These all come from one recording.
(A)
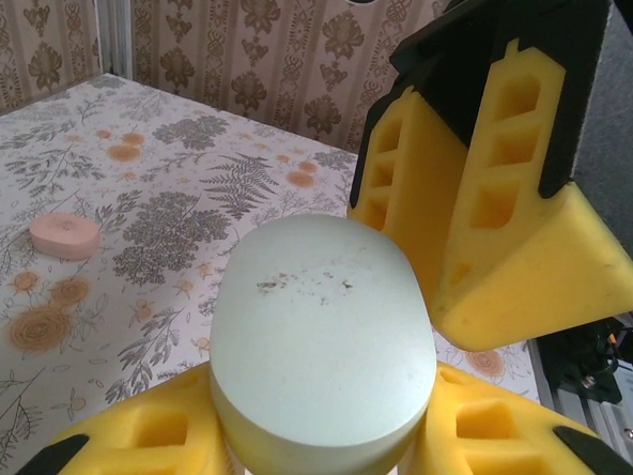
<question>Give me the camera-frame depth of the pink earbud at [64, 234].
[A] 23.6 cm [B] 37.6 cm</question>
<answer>B</answer>
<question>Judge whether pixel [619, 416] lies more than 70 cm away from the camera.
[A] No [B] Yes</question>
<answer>A</answer>
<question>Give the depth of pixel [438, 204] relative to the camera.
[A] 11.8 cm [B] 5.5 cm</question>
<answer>A</answer>
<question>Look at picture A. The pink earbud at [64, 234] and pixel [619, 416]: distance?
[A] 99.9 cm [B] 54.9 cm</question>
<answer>B</answer>
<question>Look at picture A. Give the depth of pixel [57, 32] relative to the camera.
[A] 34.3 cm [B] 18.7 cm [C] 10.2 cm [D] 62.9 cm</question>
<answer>D</answer>
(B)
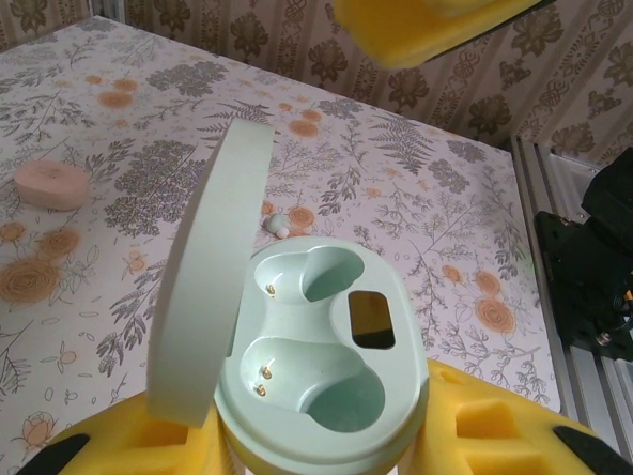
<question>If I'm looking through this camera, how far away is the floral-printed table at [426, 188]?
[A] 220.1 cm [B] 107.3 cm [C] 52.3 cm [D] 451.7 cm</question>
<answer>C</answer>
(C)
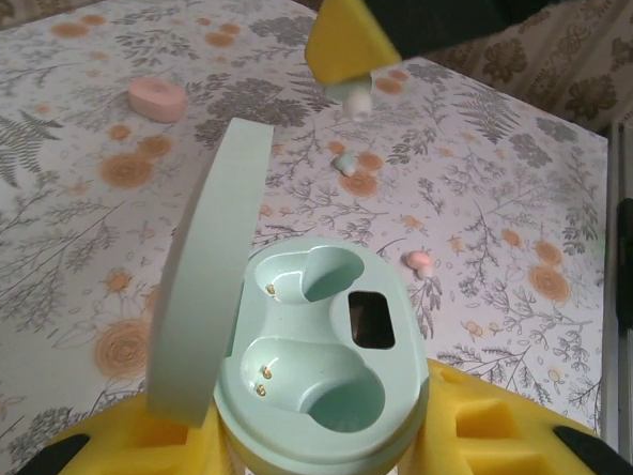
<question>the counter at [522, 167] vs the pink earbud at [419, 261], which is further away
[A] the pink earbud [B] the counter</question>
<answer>B</answer>
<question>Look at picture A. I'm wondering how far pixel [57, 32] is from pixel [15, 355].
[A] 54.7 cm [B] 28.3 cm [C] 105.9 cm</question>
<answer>A</answer>
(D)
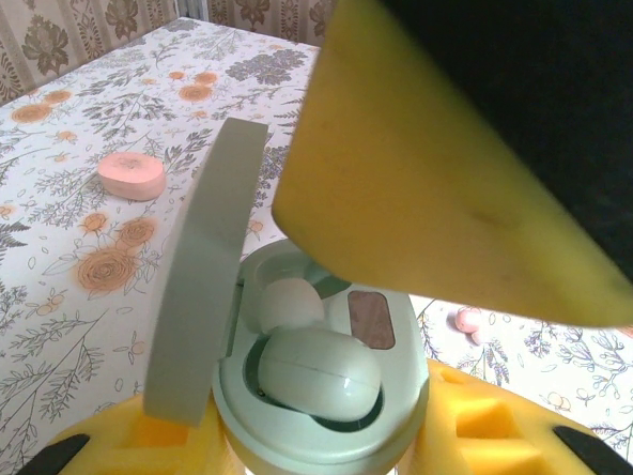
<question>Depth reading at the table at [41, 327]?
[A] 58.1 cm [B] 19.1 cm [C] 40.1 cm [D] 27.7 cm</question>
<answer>D</answer>
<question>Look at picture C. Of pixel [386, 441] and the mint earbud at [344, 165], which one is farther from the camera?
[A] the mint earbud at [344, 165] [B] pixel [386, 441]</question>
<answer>A</answer>
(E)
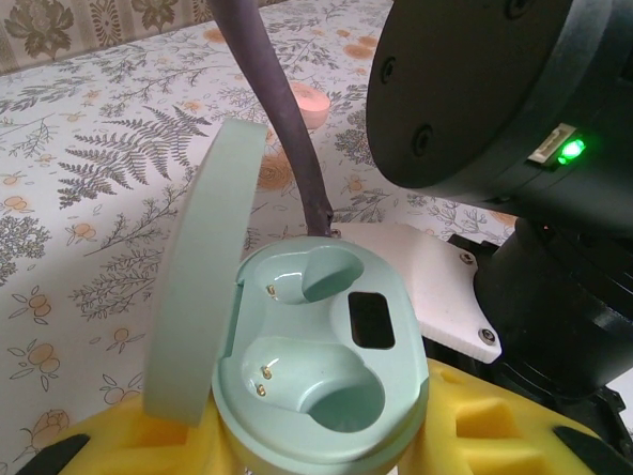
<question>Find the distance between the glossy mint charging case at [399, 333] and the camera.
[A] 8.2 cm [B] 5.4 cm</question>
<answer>A</answer>
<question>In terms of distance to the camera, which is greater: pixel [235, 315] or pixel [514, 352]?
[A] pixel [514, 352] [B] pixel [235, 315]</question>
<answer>A</answer>
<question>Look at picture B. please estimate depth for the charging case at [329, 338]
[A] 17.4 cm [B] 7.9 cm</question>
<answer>B</answer>
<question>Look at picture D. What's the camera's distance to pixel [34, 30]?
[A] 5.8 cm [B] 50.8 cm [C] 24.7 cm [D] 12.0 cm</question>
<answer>B</answer>
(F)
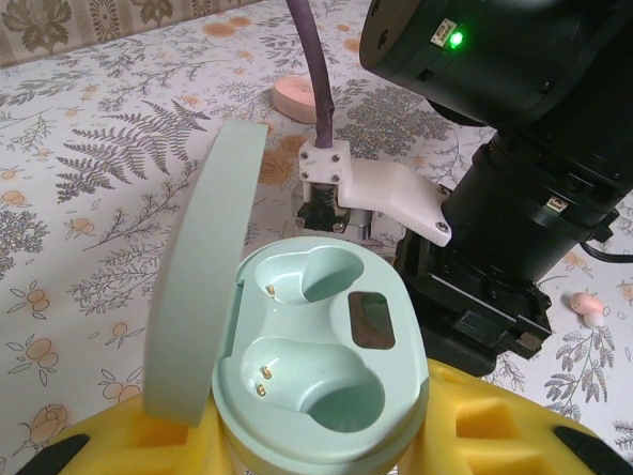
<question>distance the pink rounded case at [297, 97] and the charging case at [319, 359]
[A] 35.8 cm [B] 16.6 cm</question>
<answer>A</answer>
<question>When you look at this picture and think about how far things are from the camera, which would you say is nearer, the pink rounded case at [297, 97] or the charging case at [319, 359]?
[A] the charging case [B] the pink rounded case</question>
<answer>A</answer>
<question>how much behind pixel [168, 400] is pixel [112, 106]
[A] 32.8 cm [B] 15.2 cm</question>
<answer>A</answer>
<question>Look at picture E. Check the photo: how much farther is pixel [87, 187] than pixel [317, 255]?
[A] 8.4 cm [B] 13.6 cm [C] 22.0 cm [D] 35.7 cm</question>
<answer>C</answer>
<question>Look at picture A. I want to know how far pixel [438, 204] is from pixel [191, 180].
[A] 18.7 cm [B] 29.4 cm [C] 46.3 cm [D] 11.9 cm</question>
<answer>C</answer>
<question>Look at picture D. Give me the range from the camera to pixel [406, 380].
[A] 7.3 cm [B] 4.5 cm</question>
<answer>A</answer>
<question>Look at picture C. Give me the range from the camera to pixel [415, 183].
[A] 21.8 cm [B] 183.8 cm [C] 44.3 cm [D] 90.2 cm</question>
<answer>C</answer>
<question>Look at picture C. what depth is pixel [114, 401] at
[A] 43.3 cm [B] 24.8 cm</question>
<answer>B</answer>
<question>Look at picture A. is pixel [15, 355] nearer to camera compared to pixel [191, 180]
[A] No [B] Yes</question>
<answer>B</answer>
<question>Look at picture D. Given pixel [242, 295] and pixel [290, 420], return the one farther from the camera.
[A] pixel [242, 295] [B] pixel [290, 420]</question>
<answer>A</answer>
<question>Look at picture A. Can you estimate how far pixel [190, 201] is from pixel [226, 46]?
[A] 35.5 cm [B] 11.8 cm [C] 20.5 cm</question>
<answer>A</answer>
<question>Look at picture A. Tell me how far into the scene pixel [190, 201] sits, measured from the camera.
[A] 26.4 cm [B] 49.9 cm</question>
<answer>B</answer>
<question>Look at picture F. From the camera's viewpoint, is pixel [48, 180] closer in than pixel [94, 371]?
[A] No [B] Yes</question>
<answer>A</answer>
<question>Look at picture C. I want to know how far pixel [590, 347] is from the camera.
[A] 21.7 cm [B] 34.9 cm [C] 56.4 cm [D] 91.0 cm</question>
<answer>B</answer>
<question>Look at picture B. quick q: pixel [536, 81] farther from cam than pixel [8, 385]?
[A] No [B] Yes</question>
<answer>B</answer>
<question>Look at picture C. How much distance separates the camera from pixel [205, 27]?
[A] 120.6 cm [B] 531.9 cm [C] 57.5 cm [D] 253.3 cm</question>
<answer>C</answer>
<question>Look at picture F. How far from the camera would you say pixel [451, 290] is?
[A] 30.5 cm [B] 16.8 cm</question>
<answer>B</answer>
